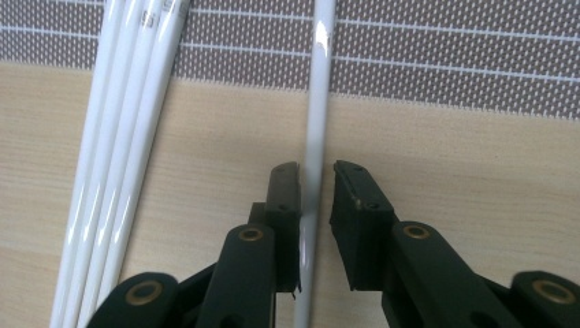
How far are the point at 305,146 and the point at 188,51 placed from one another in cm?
5.8

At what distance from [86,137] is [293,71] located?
0.086m

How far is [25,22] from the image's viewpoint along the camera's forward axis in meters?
0.121

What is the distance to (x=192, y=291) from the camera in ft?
0.200

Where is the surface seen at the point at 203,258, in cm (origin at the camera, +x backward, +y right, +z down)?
(-12.5, -3.6, 4.0)

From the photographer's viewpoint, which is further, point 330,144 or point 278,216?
point 330,144

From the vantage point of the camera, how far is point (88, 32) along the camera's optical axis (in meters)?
0.119

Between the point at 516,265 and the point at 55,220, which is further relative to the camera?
the point at 55,220

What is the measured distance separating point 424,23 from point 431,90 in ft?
0.076

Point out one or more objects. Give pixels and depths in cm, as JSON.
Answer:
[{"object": "single white stick", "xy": [313, 170], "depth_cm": 10.8}]

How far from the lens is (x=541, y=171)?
104mm

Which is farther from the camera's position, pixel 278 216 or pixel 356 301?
pixel 356 301

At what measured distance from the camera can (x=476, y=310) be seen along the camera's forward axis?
47 mm

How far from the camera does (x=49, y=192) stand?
0.130 meters

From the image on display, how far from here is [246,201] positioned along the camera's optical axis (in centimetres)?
11.9

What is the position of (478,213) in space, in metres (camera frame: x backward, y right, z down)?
(-0.109, 0.069, 0.018)

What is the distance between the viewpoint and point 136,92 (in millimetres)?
113
